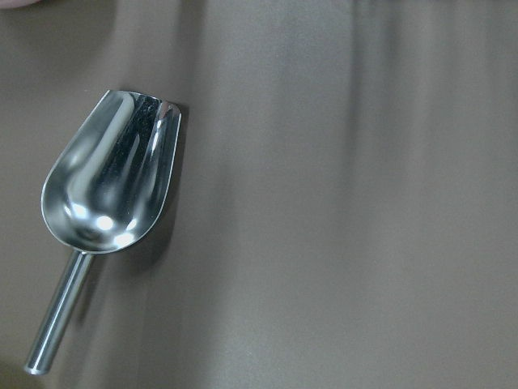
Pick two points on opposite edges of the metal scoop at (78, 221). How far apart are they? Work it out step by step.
Real span ≈ 7.5 cm
Edge pixels: (41, 195), (119, 250)
Span in pixels = √((119 - 41)² + (250 - 195)²) = 95 px
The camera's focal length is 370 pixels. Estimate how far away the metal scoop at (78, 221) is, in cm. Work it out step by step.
Distance = focal length × real span / span in pixels = 370 × 7.5 / 95 = 29.2 cm
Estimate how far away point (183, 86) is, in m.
0.346
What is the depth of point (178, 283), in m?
0.333
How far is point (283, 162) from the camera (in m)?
0.340
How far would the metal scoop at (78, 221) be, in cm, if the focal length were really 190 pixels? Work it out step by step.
Distance = focal length × real span / span in pixels = 190 × 7.5 / 95 = 15.0 cm
